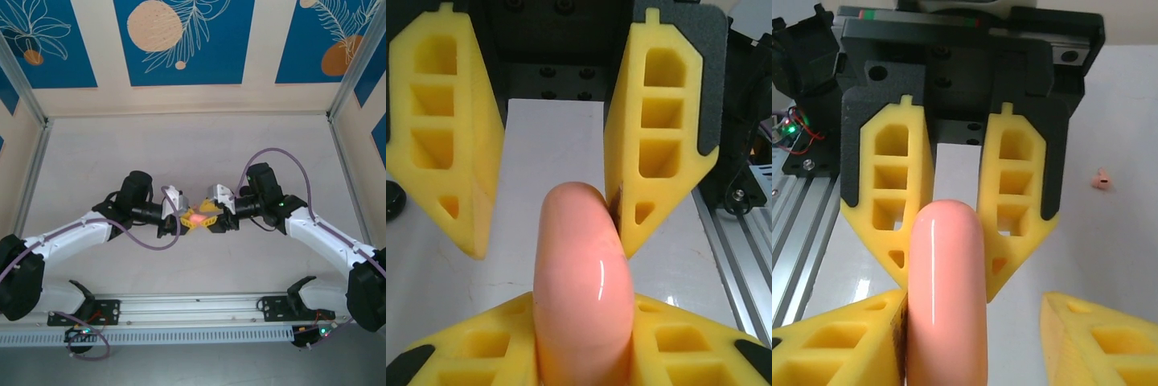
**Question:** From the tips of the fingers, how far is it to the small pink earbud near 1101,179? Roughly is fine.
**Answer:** about 31cm

